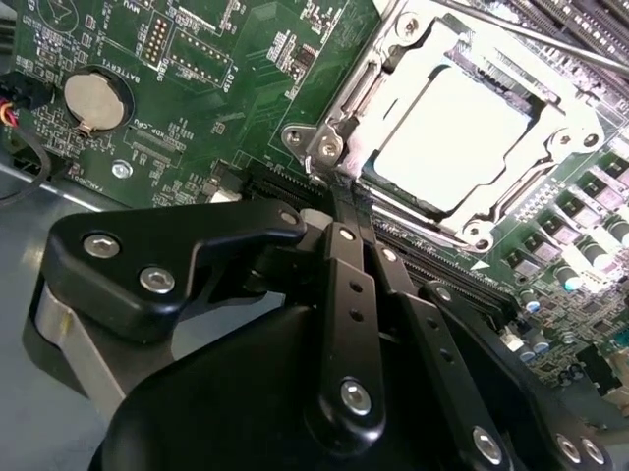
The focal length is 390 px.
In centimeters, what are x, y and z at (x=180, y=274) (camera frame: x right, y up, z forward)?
(-2.5, -0.8, 7.5)

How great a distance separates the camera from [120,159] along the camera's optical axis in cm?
15.1

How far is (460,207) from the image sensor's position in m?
0.153

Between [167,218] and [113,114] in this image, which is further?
[113,114]

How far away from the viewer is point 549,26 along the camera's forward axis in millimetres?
120

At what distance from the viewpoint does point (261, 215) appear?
0.347ft

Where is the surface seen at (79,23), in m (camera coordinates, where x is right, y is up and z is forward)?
(-0.075, 0.068, 0.124)

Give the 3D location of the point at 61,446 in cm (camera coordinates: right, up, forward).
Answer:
(-15.6, -13.2, 23.9)

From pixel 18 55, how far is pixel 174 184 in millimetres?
65

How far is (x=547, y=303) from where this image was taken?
0.188 metres

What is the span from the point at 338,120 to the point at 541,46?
0.069 meters

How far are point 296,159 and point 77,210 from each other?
0.289 feet

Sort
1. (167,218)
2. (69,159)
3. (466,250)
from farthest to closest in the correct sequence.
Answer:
(466,250) > (69,159) > (167,218)

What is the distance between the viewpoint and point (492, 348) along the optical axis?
0.323 feet

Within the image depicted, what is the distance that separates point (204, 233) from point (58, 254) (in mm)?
30

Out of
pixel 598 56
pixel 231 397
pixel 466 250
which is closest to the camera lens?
pixel 231 397

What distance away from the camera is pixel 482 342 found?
0.100 m

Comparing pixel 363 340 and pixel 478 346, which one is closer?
pixel 363 340

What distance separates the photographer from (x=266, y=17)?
0.401ft

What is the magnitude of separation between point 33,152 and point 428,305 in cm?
15.0

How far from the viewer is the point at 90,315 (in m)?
0.069

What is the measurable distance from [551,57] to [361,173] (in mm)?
72

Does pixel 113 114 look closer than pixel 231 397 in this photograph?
No
